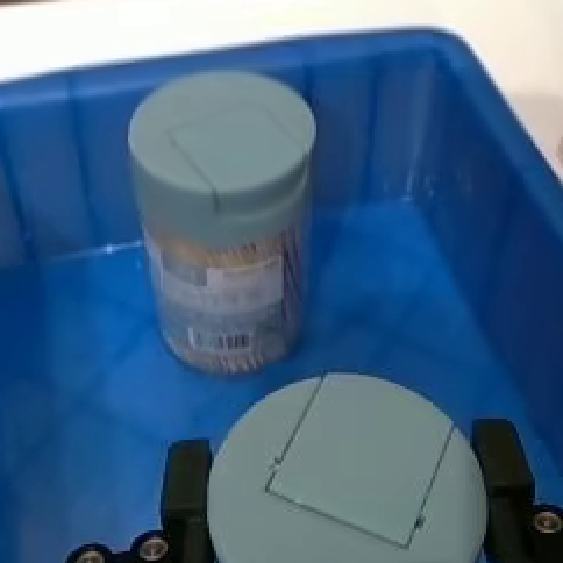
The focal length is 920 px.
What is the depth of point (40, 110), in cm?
26.5
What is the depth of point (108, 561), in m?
0.158
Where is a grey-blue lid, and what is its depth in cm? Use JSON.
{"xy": [345, 487], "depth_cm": 16.5}
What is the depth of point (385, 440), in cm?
17.0
